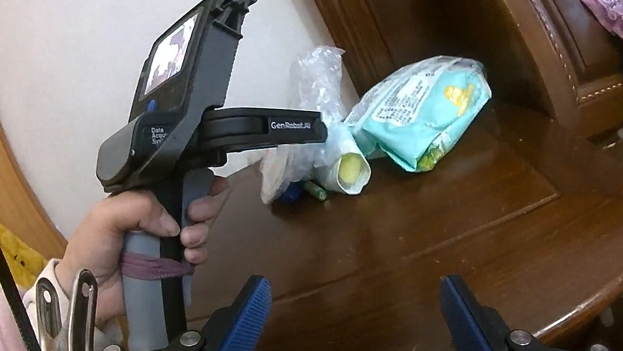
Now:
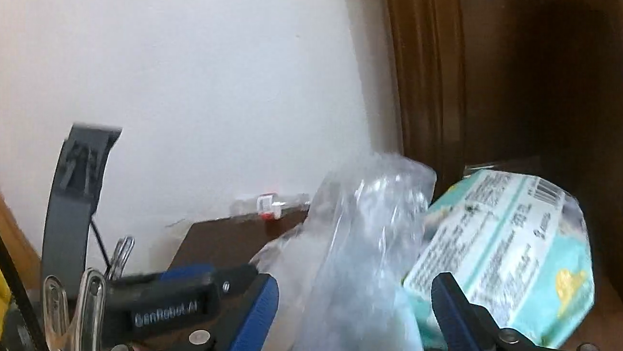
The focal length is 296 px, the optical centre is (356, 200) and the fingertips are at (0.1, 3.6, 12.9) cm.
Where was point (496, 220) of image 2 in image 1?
[399, 78]
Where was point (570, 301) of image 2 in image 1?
[465, 105]
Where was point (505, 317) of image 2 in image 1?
[407, 118]
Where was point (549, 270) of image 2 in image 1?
[438, 88]
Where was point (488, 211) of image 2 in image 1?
[396, 77]
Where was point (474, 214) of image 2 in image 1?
[386, 81]
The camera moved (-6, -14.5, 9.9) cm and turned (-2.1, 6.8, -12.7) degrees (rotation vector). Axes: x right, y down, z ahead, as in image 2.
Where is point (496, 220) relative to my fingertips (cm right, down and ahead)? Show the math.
Match in image 1: (399, 78)
Lens distortion: too large to triangulate
Depth by eye ≈ 19.6 cm
Right of the camera ≈ 10.1 cm
Down from the camera ≈ 1.4 cm
Offset = (right, down, depth) - fingertips = (10.1, 1.4, 19.6) - (0.1, 3.6, 12.9) = (10.0, -2.2, 6.7) cm
Between the fingers? no
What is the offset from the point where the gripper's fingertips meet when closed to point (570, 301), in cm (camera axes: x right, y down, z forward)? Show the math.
Match in image 1: (465, 105)
Lens distortion: too large to triangulate
Depth by eye ≈ 15.4 cm
Right of the camera ≈ 14.6 cm
Down from the camera ≈ 6.9 cm
Offset = (right, down, depth) - fingertips = (14.6, 6.9, 15.4) - (0.1, 3.6, 12.9) = (14.5, 3.3, 2.5) cm
Between the fingers? no
